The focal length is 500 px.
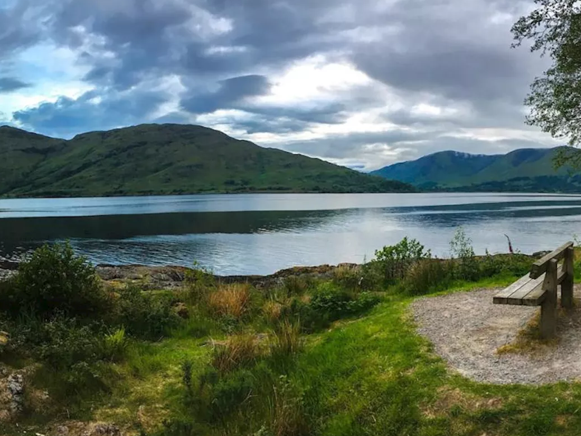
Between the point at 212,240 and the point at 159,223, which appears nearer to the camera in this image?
the point at 212,240

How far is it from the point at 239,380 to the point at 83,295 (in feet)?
15.5

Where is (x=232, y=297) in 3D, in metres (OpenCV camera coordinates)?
(-1.51, 2.07, 13.12)

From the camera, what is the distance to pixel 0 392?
7.17m

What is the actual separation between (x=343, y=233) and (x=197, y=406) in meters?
50.3

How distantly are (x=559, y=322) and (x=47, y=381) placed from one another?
28.0 feet

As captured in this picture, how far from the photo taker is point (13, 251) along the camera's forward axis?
44848 mm

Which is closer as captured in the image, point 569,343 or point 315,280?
point 569,343

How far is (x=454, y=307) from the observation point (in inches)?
436

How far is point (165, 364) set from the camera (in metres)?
9.34

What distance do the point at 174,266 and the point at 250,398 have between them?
2771 cm

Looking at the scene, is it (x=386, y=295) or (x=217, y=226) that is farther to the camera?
(x=217, y=226)

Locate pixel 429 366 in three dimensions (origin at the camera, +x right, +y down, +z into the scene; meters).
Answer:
(2.14, 2.28, 7.64)

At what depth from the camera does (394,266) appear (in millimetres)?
16735

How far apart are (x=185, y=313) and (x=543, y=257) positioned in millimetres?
8375

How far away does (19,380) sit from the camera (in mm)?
7534

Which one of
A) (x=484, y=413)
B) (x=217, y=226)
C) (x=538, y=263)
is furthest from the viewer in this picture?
(x=217, y=226)

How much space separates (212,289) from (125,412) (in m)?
6.89

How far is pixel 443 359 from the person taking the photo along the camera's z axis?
25.9 feet

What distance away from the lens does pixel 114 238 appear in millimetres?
56196

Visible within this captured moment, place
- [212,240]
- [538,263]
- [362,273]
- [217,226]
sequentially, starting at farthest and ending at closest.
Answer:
[217,226] > [212,240] > [362,273] > [538,263]

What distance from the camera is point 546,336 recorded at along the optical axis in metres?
7.90

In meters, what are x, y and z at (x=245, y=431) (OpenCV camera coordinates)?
(-0.62, 2.96, 7.00)
